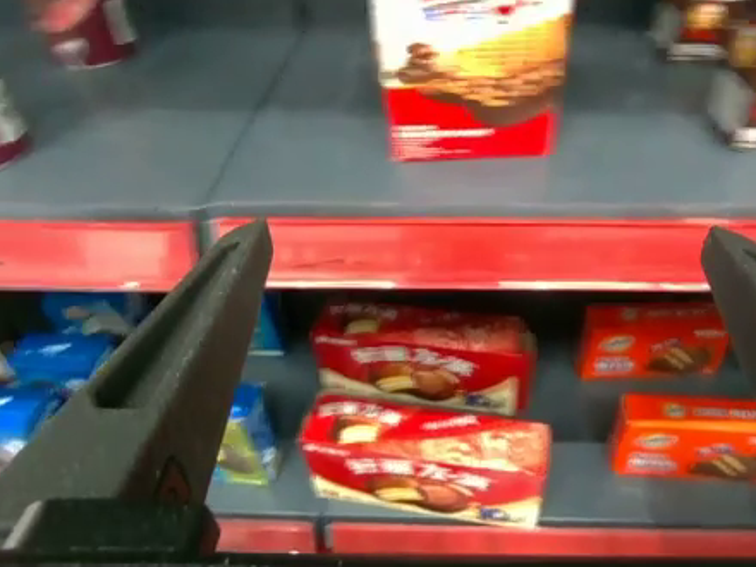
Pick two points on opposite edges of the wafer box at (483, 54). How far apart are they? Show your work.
Actual size ≈ 11.4 cm
Endpoints: (377, 54), (566, 54)
Apparent size = 566 − 377 = 189 px
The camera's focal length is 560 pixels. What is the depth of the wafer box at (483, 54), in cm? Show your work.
Depth = focal length × actual size ÷ apparent size = 560 × 11.4 ÷ 189 = 33.8 cm
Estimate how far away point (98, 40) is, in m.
0.460
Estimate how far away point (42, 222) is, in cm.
32.4
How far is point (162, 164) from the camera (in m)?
0.364
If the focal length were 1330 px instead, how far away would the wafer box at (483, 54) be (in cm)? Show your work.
Depth = focal length × actual size ÷ apparent size = 1330 × 11.4 ÷ 189 = 80.2 cm
